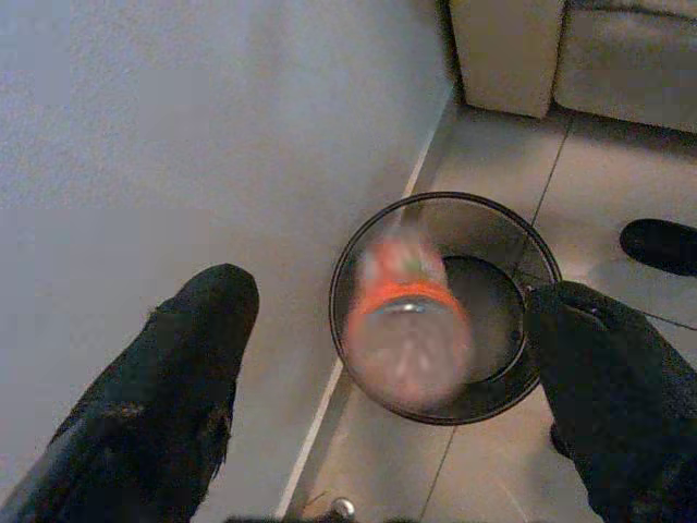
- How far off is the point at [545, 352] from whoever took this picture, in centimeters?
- 9.1 centimeters
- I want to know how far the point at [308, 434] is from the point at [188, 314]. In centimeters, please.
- 59.7 centimeters
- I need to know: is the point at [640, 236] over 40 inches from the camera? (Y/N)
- N
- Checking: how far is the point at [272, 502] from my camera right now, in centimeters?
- 61.4 centimeters
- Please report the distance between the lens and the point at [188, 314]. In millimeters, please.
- 76 millimeters
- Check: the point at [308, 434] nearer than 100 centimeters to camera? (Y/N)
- Y
